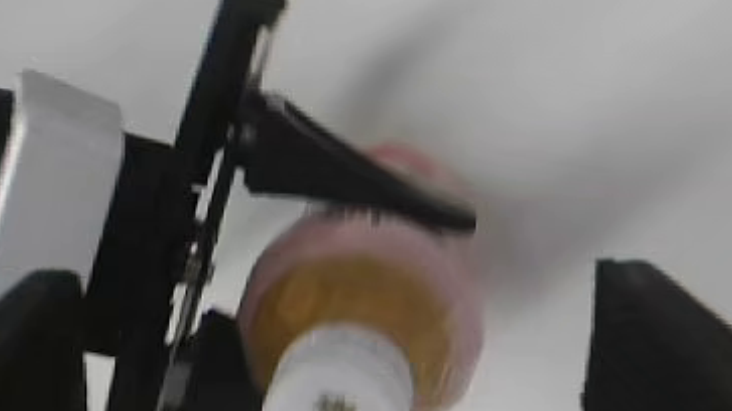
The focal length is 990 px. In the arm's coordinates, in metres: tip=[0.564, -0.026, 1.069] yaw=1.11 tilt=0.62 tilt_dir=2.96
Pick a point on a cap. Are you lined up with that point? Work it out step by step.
Cap: at (337, 409)
Going straight down, the gripper lands at: (435, 319)
Gap right in the image ≈ -0.017 m
Gap up in the image ≈ -0.019 m
Image right, in the arm's axes = (cos(yaw), sin(yaw)) = (cos(1.11), sin(1.11)) = (0.445, 0.896)
Image up, in the arm's axes = (-sin(yaw), cos(yaw)) = (-0.896, 0.445)
Move = gap right * image right + gap up * image up = -0.017 * (0.445, 0.896) + (-0.019) * (-0.896, 0.445) = (0.009, -0.024) m
Goal = tip + move = (0.564, -0.026) + (0.009, -0.024) = (0.573, -0.050) m
Length of the move = sqrt(0.009^2 + (-0.024)^2) = 0.026 m
Lined up (within 0.02 m)? 0.026 >= 0.02, so no
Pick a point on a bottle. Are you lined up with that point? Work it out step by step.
Bottle: at (376, 291)
Going straight down, the gripper lands at: (435, 319)
Gap right in the image ≈ -0.015 m
Gap up in the image ≈ 0.007 m
Image right, in the arm's axes = (cos(yaw), sin(yaw)) = (cos(1.11), sin(1.11)) = (0.445, 0.896)
Image up, in the arm's axes = (-sin(yaw), cos(yaw)) = (-0.896, 0.445)
Move = gap right * image right + gap up * image up = -0.015 * (0.445, 0.896) + 0.007 * (-0.896, 0.445) = (-0.013, -0.010) m
Goal = tip + move = (0.564, -0.026) + (-0.013, -0.010) = (0.551, -0.036) m
Length of the move = sqrt((-0.013)^2 + (-0.010)^2) = 0.016 m
Lined up (within 0.02 m)? 0.016 < 0.02, so yes
